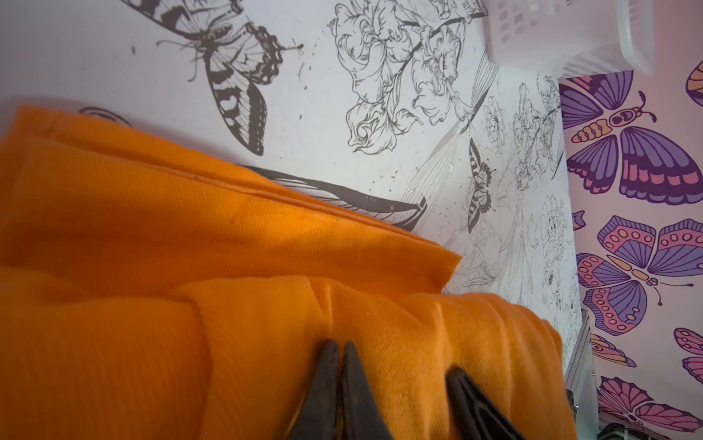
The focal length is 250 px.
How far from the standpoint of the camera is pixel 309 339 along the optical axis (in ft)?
0.30

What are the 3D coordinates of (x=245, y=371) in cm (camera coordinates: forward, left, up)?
(7.7, 2.9, -4.5)

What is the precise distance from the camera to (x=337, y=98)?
5.88 inches

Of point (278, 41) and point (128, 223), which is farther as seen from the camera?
point (278, 41)

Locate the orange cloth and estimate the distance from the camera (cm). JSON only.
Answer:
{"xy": [190, 247], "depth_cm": 10.0}

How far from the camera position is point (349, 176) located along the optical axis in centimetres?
15.6

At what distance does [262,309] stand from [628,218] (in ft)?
2.28

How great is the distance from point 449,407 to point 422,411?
0.02 m

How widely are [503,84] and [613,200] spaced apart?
0.40m

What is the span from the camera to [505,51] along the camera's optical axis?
262 millimetres

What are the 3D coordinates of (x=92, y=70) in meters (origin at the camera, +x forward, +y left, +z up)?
(0.086, 0.087, 0.048)

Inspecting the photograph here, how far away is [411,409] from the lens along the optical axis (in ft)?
0.30

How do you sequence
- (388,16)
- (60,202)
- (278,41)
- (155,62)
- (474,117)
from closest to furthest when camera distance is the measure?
(60,202), (155,62), (278,41), (388,16), (474,117)

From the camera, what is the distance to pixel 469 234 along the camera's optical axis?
24.9 cm

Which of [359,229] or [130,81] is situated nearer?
[130,81]

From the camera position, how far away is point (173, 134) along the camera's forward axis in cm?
10.1

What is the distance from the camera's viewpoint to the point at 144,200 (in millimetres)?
87

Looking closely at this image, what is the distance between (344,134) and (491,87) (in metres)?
0.23
